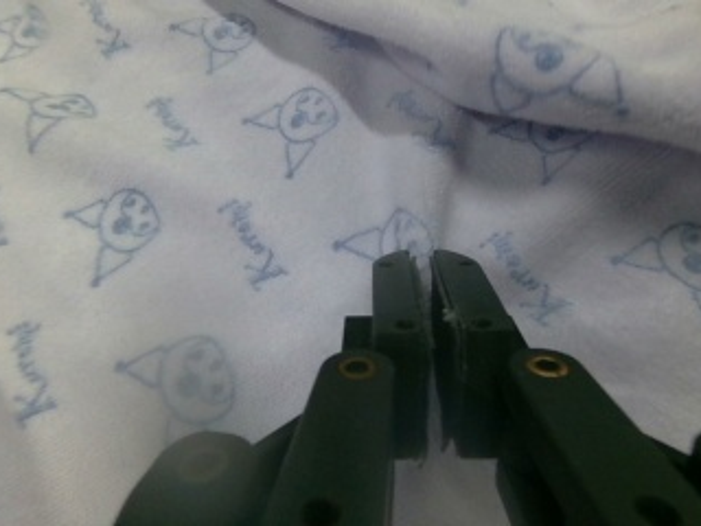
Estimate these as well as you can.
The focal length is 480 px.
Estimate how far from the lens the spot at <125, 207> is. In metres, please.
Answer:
Approx. 0.168 metres
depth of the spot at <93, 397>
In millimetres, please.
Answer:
Approx. 130 millimetres
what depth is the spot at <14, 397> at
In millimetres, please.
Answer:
Approx. 133 millimetres
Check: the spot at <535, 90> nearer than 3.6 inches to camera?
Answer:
No
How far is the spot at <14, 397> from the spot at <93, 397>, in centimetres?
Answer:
Approx. 2.3 centimetres
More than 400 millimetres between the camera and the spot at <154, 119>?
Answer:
No
